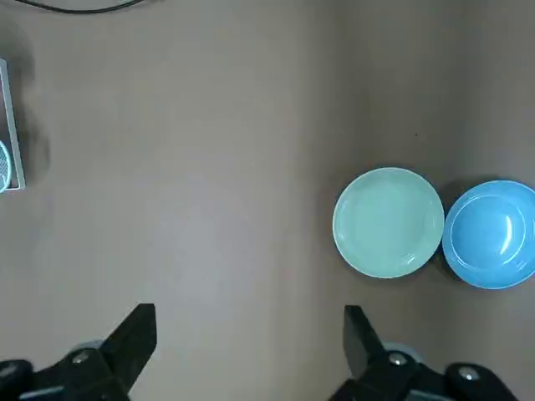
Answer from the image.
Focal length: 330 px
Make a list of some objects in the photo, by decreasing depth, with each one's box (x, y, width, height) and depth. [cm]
- blue bowl: [442, 180, 93, 109]; 59.5 cm
- mint green plate: [333, 168, 111, 110]; 59.5 cm

